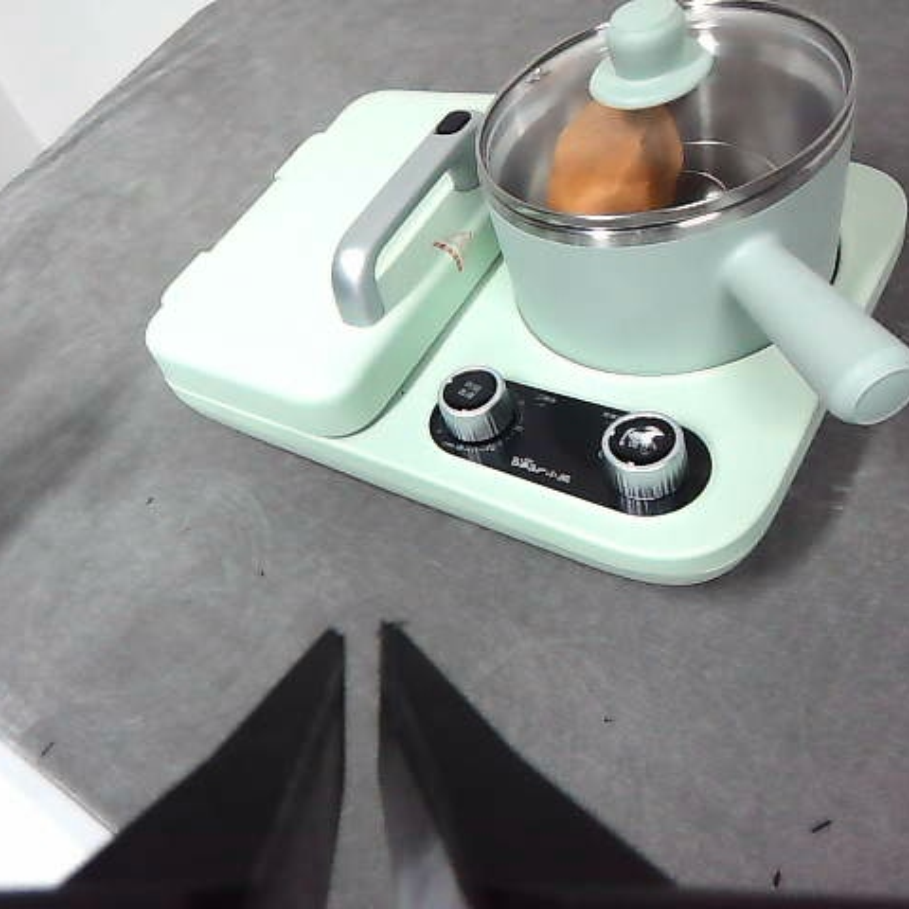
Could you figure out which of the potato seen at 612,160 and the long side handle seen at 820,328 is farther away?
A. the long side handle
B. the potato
B. the potato
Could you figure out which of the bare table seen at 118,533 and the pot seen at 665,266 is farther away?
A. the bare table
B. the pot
A. the bare table
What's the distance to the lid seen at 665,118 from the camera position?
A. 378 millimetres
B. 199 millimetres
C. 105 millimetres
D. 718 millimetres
A. 378 millimetres
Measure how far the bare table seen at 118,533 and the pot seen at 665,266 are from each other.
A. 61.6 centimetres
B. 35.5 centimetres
B. 35.5 centimetres
